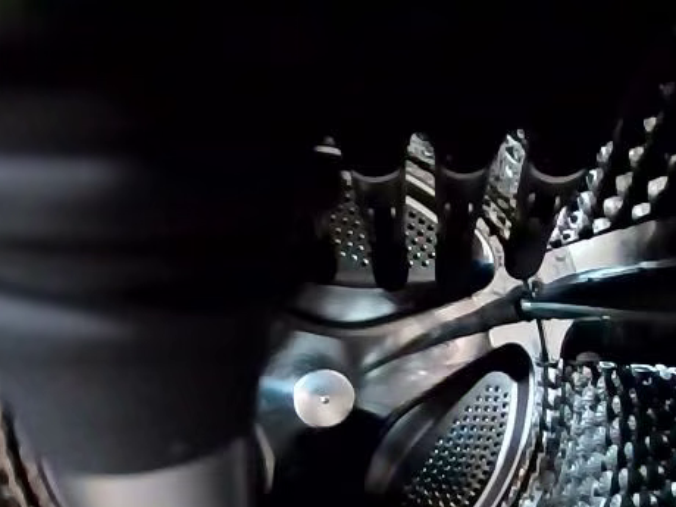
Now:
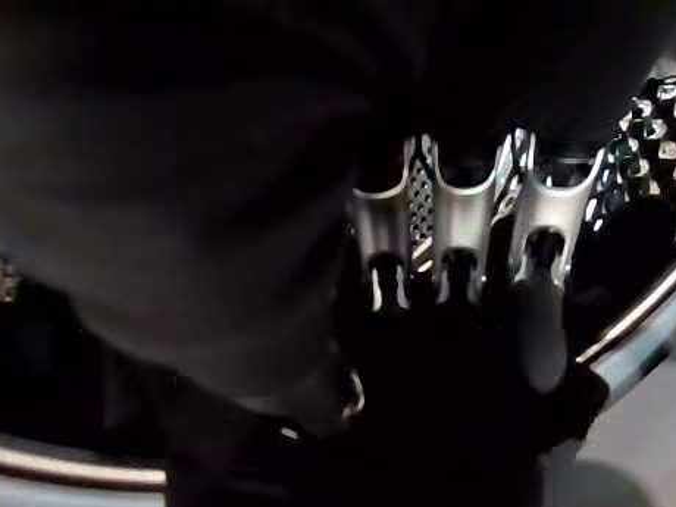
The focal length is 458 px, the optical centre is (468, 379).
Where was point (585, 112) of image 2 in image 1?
on the gripper
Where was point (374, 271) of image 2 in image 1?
moved
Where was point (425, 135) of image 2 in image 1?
moved
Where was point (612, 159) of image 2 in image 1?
moved
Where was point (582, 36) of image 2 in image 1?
on the gripper
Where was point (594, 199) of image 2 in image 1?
moved
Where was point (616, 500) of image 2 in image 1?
out of view
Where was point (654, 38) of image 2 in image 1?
on the gripper
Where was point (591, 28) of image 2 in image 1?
on the gripper
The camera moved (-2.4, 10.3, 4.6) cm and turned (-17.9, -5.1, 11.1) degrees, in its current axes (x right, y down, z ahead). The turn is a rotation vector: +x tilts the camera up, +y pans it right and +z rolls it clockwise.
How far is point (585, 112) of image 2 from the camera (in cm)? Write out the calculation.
Same point in image 1: it moves with the camera, so can't triangulate
Depth ~ 5.7 cm
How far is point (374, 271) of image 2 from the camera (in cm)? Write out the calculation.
Same point in image 1: it moved, so can't triangulate
Depth ~ 12.2 cm
